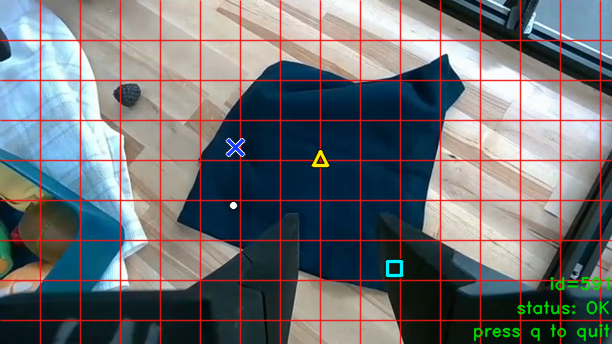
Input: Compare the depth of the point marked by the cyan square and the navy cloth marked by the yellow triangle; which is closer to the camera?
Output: the point marked by the cyan square
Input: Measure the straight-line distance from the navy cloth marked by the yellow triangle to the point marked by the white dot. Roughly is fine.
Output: 10 cm
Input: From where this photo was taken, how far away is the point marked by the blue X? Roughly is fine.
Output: 32 cm
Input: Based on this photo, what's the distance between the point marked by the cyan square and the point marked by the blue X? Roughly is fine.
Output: 26 cm
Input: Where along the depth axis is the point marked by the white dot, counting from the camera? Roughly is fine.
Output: 31 cm
